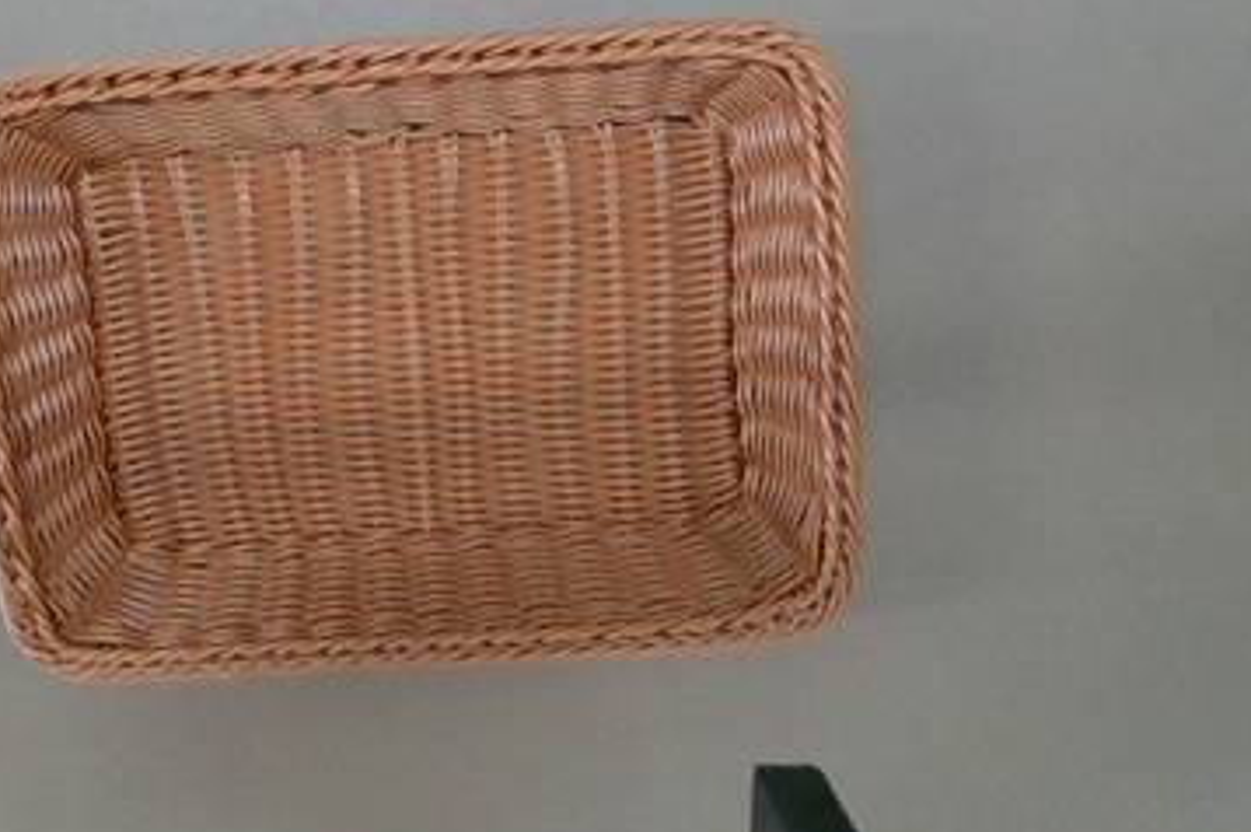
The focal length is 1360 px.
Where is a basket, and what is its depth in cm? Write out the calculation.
Position in the image: (379, 354)
Opposite edges: (386, 44), (425, 658)
Size in pixels = sqrt((425 - 386)^2 + (658 - 44)^2) = 615 px
True size ≈ 24.0 cm
Distance from the camera = focal length * true size / size in pixels = 1360 * 24.0 / 615 = 53.1 cm
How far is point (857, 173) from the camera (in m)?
0.565
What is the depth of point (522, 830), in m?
0.604
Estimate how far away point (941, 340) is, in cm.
57.2
